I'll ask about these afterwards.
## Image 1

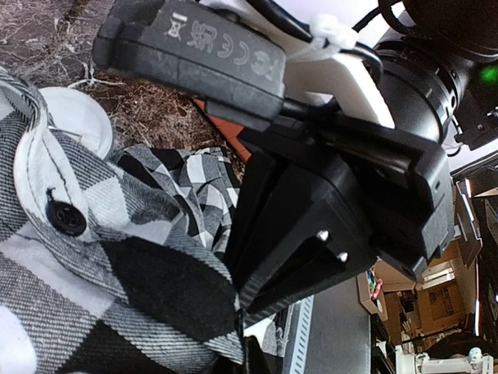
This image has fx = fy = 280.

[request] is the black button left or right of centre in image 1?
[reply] left
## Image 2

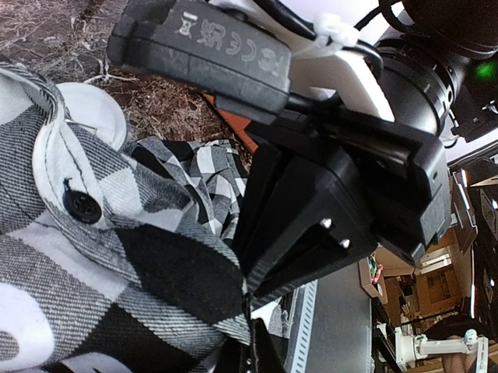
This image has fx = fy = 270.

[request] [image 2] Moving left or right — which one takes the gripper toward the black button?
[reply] left
